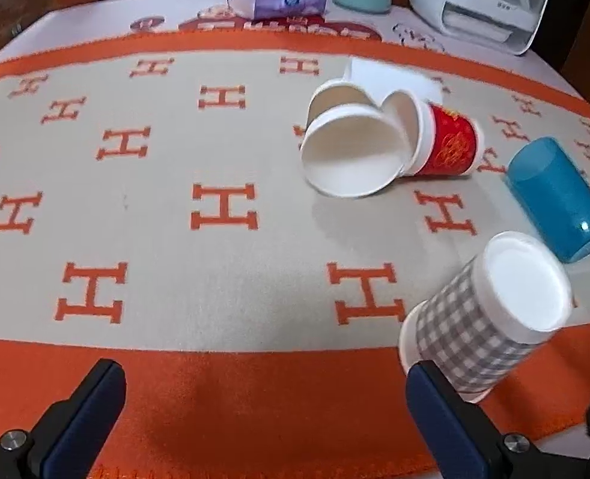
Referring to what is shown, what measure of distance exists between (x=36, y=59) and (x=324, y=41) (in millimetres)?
421

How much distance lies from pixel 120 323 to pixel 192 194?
0.108 m

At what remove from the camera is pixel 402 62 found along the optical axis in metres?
0.449

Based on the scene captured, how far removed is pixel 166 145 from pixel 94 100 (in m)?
0.129

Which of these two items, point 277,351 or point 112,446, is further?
point 277,351

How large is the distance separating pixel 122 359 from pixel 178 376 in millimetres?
34

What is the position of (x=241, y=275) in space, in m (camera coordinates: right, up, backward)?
(-0.033, -0.022, -0.222)

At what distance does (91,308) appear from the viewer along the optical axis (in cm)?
19.5

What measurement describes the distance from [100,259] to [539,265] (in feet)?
0.829

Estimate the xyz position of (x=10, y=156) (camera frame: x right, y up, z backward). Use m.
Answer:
(-0.267, 0.086, -0.269)

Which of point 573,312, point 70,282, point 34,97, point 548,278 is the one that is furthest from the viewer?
point 34,97

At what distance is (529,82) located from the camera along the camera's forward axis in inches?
20.40

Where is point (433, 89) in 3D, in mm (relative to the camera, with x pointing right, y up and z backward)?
(129, 139, -305)

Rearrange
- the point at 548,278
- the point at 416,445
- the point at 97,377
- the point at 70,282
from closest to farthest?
1. the point at 97,377
2. the point at 548,278
3. the point at 416,445
4. the point at 70,282

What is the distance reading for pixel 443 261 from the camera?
24.8 cm

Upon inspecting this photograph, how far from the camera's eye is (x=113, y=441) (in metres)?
0.152

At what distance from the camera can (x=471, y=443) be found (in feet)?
0.224

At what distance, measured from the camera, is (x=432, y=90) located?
304mm

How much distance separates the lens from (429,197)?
0.286 m

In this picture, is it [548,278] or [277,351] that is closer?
[548,278]

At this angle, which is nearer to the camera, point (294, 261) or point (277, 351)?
point (277, 351)

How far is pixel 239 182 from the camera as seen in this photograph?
270 millimetres

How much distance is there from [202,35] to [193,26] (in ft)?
0.154
